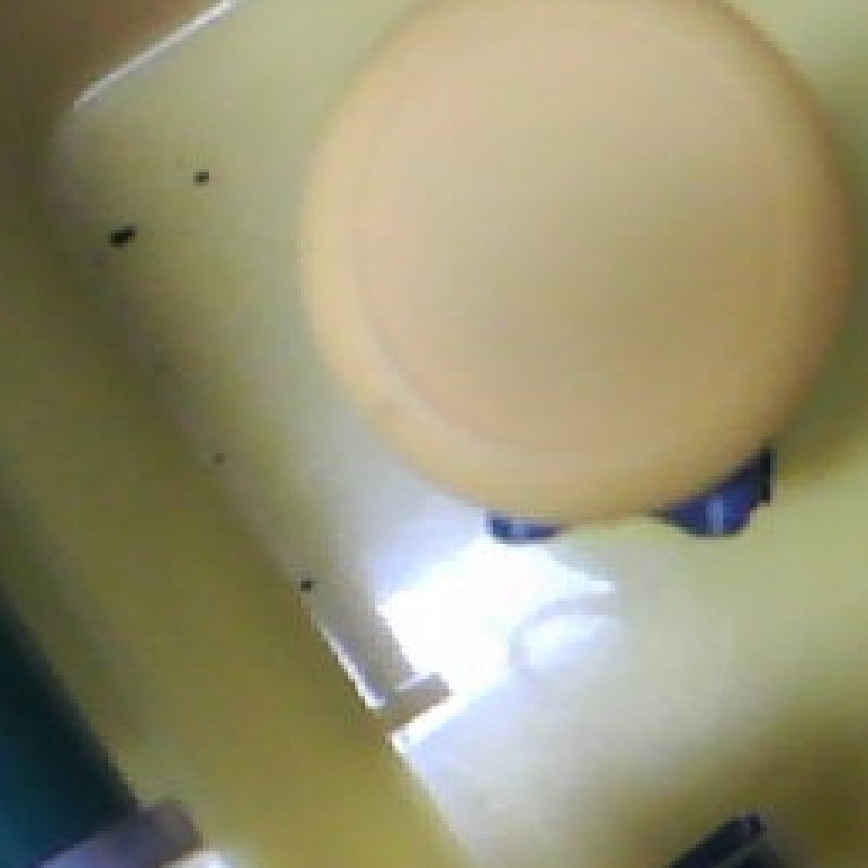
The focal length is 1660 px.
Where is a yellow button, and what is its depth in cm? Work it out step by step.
Pixel: (575, 221)
Edge pixels: (381, 43), (773, 435)
Apparent size = sqrt((773 - 381)^2 + (435 - 43)^2) = 554 px
Real size: about 3.8 cm
Distance from the camera = focal length * real size / apparent size = 1660 * 3.8 / 554 = 11.4 cm
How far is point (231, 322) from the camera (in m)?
0.192
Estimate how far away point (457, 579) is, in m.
0.191
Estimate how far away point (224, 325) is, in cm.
19.2
